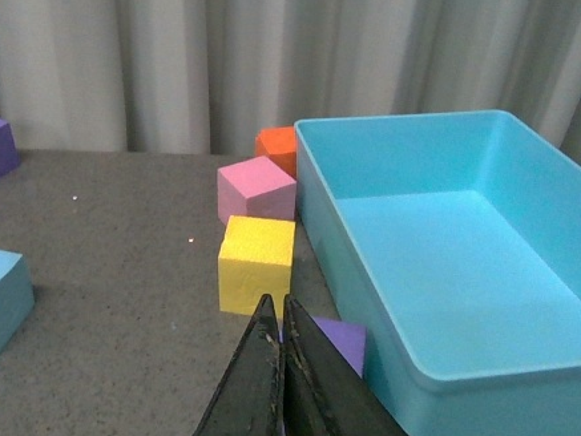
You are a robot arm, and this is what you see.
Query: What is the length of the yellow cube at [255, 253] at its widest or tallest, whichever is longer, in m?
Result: Somewhere around 0.082 m.
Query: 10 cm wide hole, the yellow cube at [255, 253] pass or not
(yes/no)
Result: Yes
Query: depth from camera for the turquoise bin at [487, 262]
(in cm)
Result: It's 51.1 cm away.
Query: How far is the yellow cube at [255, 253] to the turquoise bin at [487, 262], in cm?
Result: 24.8 cm
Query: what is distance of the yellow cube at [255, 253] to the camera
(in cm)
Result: 42.2 cm.
